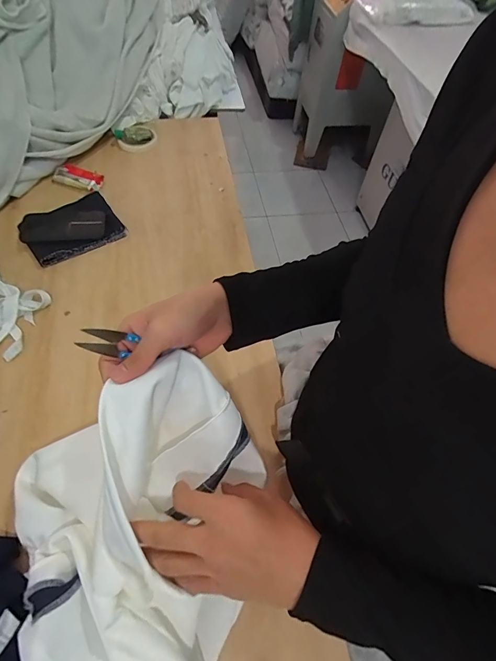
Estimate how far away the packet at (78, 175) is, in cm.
80.3
